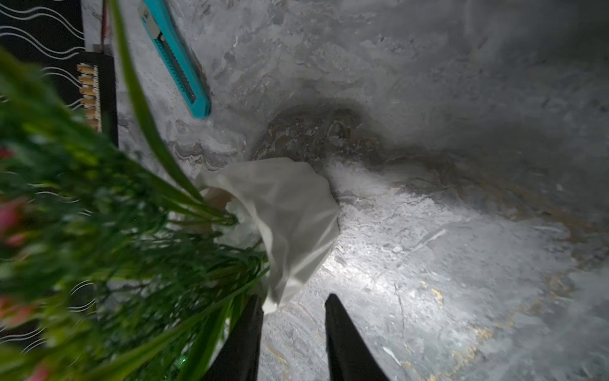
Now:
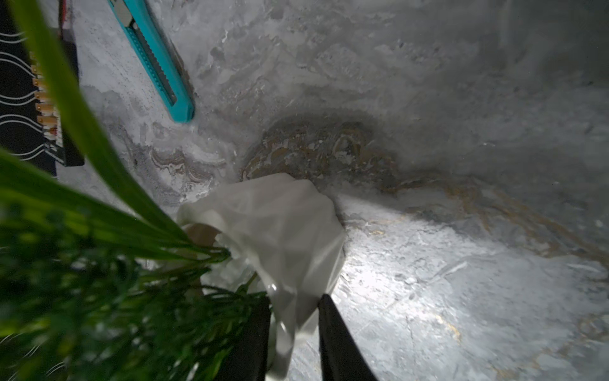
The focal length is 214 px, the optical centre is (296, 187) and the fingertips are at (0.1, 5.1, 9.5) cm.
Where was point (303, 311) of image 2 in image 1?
[294, 258]
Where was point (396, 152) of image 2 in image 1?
[380, 133]
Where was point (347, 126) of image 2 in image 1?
[338, 113]
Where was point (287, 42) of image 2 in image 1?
[287, 43]
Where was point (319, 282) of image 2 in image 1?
[308, 239]
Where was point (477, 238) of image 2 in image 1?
[453, 207]
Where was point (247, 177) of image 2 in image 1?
[255, 163]
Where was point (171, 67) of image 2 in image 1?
[191, 71]
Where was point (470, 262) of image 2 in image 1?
[448, 229]
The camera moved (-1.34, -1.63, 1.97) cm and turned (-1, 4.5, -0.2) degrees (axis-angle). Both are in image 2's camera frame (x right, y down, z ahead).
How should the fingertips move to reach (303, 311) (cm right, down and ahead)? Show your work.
In image 1: (294, 258)
Lens distortion: small
Without the rotation = (294, 258) rotated by (1, -4.5, 0.2) degrees = (277, 254)
Parallax in y = 254 - 311 = -57 px
Pixels from centre = 254 - 187 = 67 px
Depth = (focal length * move down - pixels from centre * move ahead) / parallax = (214 * (-1.63) - 67 * 1.97) / (-57) = (-348.82 - 131.99) / (-57) = -480.81 / (-57) = 8.4 cm
Right of the camera: about 0.3 cm
Down from the camera: about 4.6 cm
From the fingertips = (right, down, depth) - fingertips = (0.3, 4.6, 8.4) - (0.1, 5.1, 9.5) = (0.2, -0.5, -1.1) cm
Between the fingers? yes
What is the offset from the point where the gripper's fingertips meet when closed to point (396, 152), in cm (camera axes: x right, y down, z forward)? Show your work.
In image 1: (380, 133)
Lens distortion: small
Without the rotation = (380, 133) rotated by (1, -4.5, 0.2) degrees = (362, 131)
Parallax in x = 362 - 396 = -34 px
Pixels from centre = 362 - 296 = 66 px
Depth = (focal length * move right - pixels from centre * move ahead) / parallax = (214 * (-1.34) - 66 * 1.97) / (-34) = (-286.76 - 130.02) / (-34) = -416.78 / (-34) = 12.3 cm
Right of the camera = (x - centre x) * depth / focal length = (396 - 296) * 12.3 / 214 = 5.7 cm
Down from the camera = (y - centre y) * depth / focal length = (152 - 187) * 12.3 / 214 = -2.0 cm
From the fingertips = (right, down, depth) - fingertips = (5.7, -2.0, 12.3) - (0.1, 5.1, 9.5) = (5.6, -7.1, 2.8) cm
Between the fingers? no
